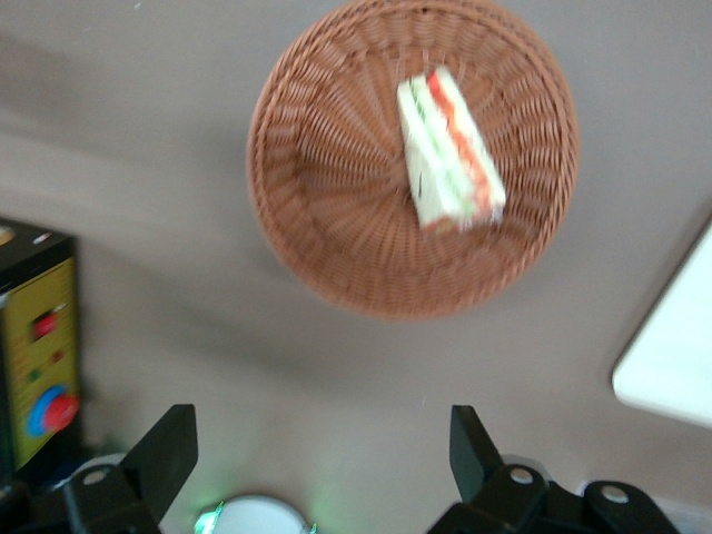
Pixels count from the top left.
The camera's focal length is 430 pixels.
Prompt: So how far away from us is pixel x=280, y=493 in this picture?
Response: 25.0 inches

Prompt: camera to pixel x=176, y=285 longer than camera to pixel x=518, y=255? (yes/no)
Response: yes

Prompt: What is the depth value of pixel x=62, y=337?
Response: 19.6 inches

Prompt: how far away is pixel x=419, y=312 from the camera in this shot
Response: 17.4 inches

